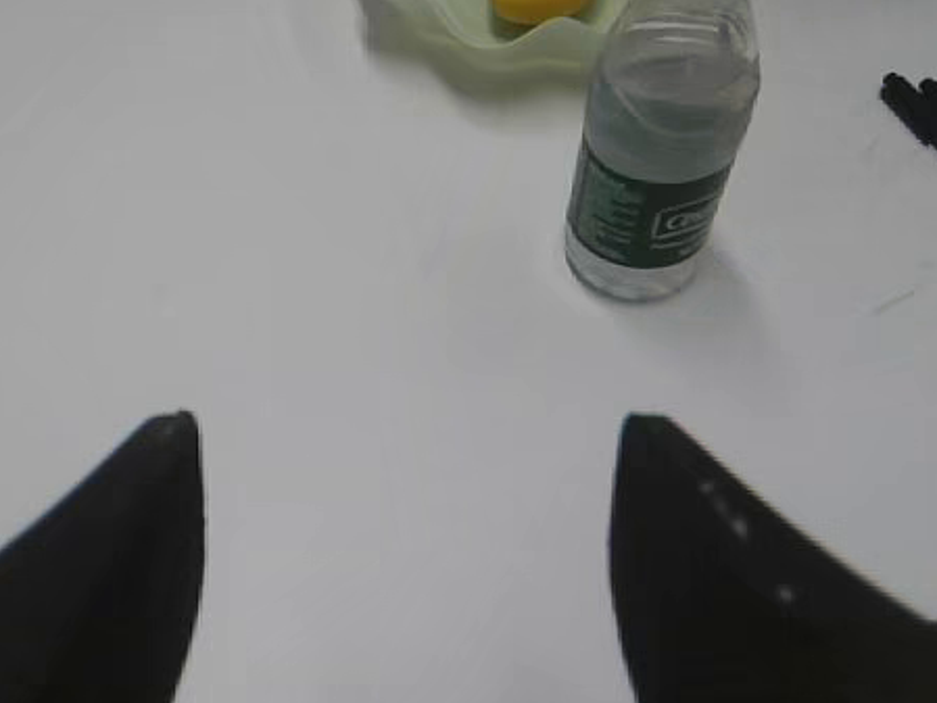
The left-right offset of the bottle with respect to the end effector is 9.7 centimetres to the right.
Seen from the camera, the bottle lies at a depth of 35.0 centimetres.
